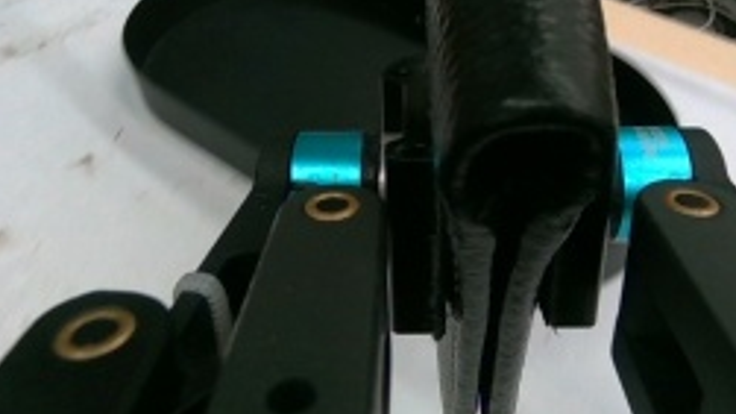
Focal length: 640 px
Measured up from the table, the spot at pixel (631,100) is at 0.019 metres.
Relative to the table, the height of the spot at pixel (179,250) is 0.000 metres.
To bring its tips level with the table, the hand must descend 0.130 metres.
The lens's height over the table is 0.212 metres.
